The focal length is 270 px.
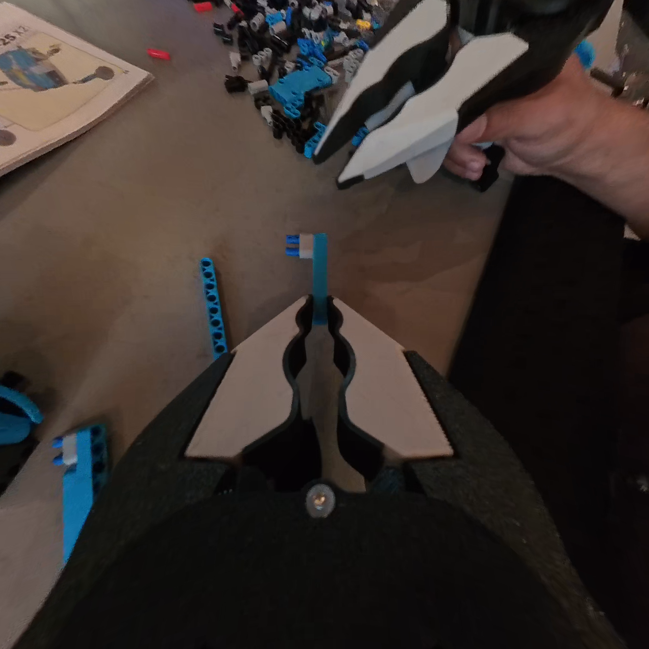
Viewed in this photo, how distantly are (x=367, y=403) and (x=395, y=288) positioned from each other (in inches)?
5.39

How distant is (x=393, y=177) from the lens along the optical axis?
0.767ft

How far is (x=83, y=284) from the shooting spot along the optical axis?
160mm

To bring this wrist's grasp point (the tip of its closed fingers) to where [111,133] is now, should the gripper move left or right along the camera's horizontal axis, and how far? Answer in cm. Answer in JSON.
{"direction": "left", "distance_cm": 15.4}

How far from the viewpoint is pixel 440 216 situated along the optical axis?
0.751 feet

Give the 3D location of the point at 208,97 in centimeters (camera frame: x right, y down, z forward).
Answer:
(-9.6, -18.8, 22.5)

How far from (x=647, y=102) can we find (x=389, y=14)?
463 millimetres

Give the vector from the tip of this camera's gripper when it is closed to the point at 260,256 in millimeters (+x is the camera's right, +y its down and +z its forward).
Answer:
(-44, -32, 34)

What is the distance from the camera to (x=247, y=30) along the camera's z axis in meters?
0.253

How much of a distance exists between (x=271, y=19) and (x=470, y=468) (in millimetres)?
392

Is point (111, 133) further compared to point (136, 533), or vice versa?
point (111, 133)

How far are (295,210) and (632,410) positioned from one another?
25.6 cm

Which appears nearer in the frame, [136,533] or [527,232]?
[136,533]

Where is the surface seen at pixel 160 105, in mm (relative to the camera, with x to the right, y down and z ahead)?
(-129, -172, 213)

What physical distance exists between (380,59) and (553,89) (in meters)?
0.100

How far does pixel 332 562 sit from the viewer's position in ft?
0.144

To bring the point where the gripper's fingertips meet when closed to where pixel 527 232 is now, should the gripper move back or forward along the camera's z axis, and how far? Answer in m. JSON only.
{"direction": "forward", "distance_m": 0.064}

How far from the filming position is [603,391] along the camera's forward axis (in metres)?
0.174

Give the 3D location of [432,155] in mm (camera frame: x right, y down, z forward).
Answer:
(66, -104, 168)

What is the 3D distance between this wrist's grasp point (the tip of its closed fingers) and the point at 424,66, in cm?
14.3

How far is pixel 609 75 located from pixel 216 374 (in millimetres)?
594

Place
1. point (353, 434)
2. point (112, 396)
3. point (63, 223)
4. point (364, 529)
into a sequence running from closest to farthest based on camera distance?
point (364, 529) < point (353, 434) < point (112, 396) < point (63, 223)

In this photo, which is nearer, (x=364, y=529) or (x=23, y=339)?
(x=364, y=529)

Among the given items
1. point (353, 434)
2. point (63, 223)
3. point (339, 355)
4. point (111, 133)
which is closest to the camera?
point (353, 434)

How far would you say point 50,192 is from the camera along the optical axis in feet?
0.571

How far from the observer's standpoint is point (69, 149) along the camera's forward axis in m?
0.186

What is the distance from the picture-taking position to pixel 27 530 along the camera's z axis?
12.1 cm
